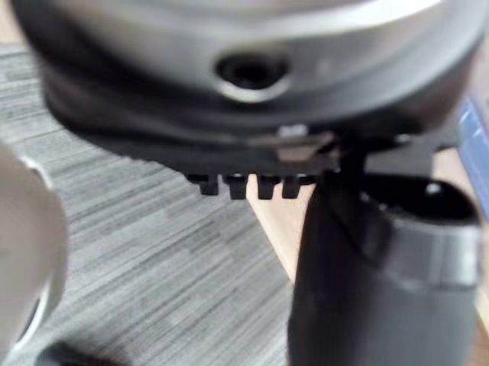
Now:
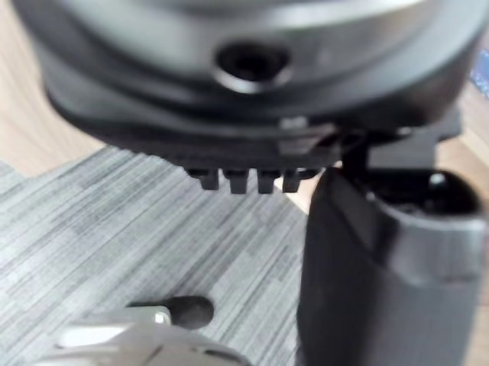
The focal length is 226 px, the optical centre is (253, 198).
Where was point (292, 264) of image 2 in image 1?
[210, 240]
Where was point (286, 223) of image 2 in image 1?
[221, 198]
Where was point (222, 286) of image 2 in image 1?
[122, 235]
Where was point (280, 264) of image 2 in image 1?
[197, 236]
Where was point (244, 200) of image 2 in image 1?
hidden
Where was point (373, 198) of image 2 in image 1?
on the gripper
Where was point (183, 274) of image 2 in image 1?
[82, 207]
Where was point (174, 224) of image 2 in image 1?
[93, 153]
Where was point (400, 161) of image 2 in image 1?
moved
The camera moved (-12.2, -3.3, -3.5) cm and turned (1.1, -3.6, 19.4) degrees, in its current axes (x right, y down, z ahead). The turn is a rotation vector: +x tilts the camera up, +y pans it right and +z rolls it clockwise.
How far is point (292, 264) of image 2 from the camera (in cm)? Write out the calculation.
Same point in image 1: (210, 240)
Lens distortion: small
With the camera's turn undone = (210, 240) rotated by (-1.1, 3.6, -19.4) degrees = (241, 254)
Parallax in x = 241 - 292 = -51 px
Pixels from centre = 241 - 253 = -12 px
Depth = (focal length × move right - pixels from centre × move ahead) / parallax = (226 × (-12.2) - (-12) × (-3.5)) / (-51) = (-2757.2 - 42) / (-51) = -2799.2 / (-51) = 54.9 cm
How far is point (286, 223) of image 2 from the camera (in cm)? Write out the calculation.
Same point in image 1: (221, 198)
Lens distortion: small
With the camera's turn undone = (221, 198) rotated by (-1.1, 3.6, -19.4) degrees = (238, 210)
Parallax in x = 238 - 286 = -48 px
Pixels from centre = 238 - 253 = -15 px
Depth = (focal length × move right - pixels from centre × move ahead) / parallax = (226 × (-12.2) - (-15) × (-3.5)) / (-48) = (-2757.2 - 52.5) / (-48) = -2809.7 / (-48) = 58.5 cm
